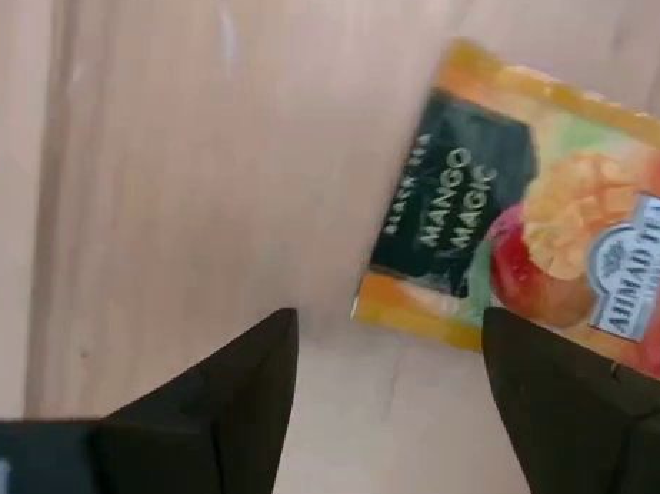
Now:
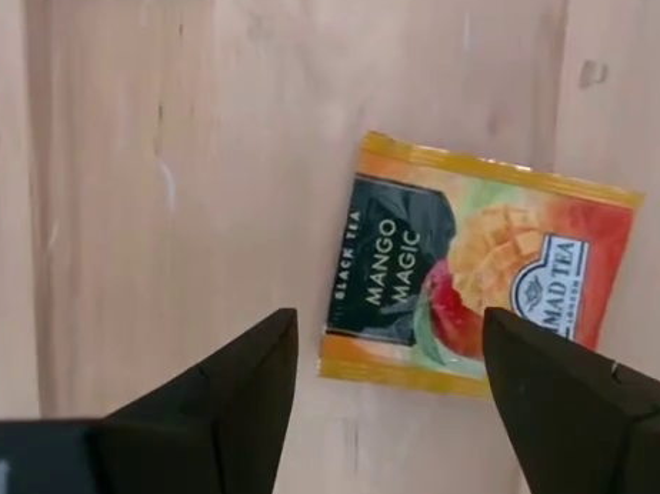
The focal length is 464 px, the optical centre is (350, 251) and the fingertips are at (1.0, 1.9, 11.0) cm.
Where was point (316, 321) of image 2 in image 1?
[359, 257]
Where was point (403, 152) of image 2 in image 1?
[492, 71]
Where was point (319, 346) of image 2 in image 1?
[357, 286]
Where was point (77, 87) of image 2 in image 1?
out of view
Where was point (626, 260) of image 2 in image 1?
out of view
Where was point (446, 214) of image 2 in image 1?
[529, 153]
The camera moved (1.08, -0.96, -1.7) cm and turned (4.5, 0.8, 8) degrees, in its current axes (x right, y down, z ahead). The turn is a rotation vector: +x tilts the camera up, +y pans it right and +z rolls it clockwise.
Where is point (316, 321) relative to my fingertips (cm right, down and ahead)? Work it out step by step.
Same point in image 1: (359, 257)
Lens distortion: small
Corrected for the turn = (359, 257) rotated by (-4.5, -0.8, -8) degrees = (356, 293)
Shift in x = 356 - 316 = 40 px
Pixels from centre = 356 - 350 = 6 px
Depth = (focal length * move right - pixels from centre * move ahead) / shift = (464 * 1.08 - 6 * (-1.7)) / 40 = (501.12 - (-10.2)) / 40 = 511.32 / 40 = 12.8 cm
Right of the camera = (x - centre x) * depth / focal length = (316 - 350) * 12.8 / 464 = -0.9 cm
Down from the camera = (y - centre y) * depth / focal length = (321 - 251) * 12.8 / 464 = 1.9 cm
Offset = (right, down, depth) - fingertips = (-0.9, 1.9, 12.8) - (1.0, 1.9, 11.0) = (-1.9, 0.0, 1.8) cm
If I closed now, would that point be between the fingertips? no
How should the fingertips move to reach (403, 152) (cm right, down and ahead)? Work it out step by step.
Same point in image 1: (492, 71)
Lens distortion: small
Corrected for the turn = (492, 71) rotated by (-4.5, -0.8, -8) degrees = (458, 95)
Shift in y = 95 - 152 = -57 px
Pixels from centre = 95 - 251 = -156 px
Depth = (focal length * move down - pixels from centre * move ahead) / shift = (464 * (-0.96) - (-156) * (-1.7)) / (-57) = (-445.44 - 265.2) / (-57) = -710.64 / (-57) = 12.5 cm
Right of the camera = (x - centre x) * depth / focal length = (403 - 350) * 12.5 / 464 = 1.4 cm
Down from the camera = (y - centre y) * depth / focal length = (152 - 251) * 12.5 / 464 = -2.7 cm
Offset = (right, down, depth) - fingertips = (1.4, -2.7, 12.5) - (1.0, 1.9, 11.0) = (0.4, -4.6, 1.5) cm
If I closed now, would that point be between the fingertips? no
